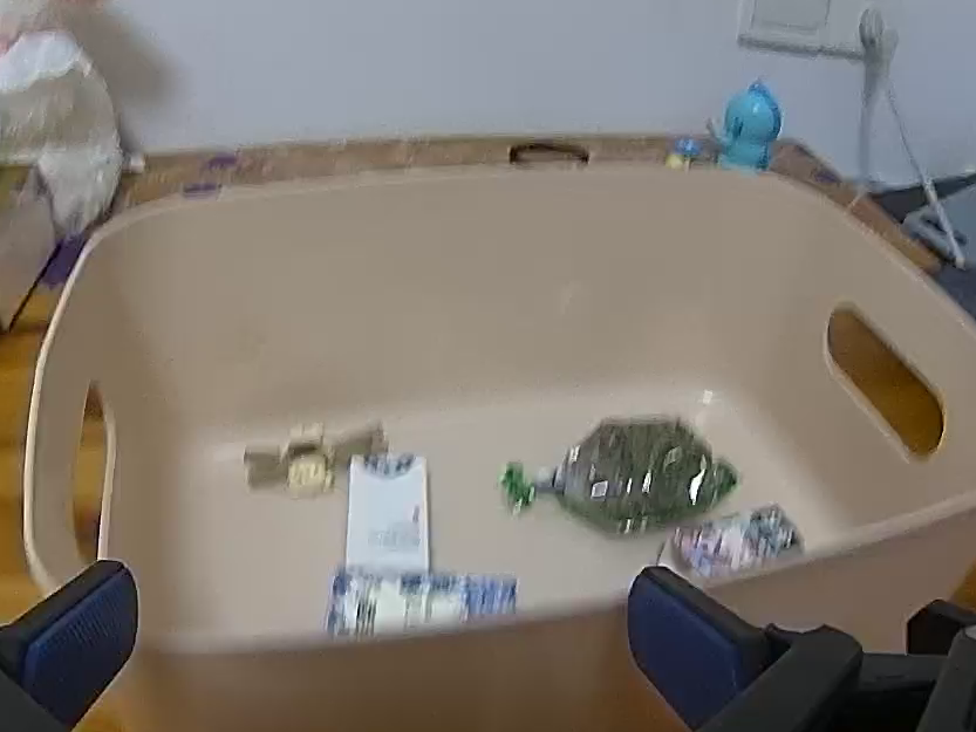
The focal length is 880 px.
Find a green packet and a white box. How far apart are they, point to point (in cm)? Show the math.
Green packet: at (641, 474), depth ~ 33.3 cm
White box: at (387, 510), depth ~ 33.6 cm
Difference in the image plane ~ 10.1 cm
Depth difference = 33.6 - 33.3 = 0.3 cm
Distance = sqrt(difference in the image plane**2 + depth difference**2) = sqrt(10.1**2 + 0.3**2) = 10.1 cm
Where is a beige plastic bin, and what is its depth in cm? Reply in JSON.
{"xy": [736, 259], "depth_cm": 36.7}
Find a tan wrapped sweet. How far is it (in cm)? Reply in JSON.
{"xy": [307, 457], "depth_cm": 35.9}
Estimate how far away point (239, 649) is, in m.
0.163
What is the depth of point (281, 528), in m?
0.341
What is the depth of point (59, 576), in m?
0.185
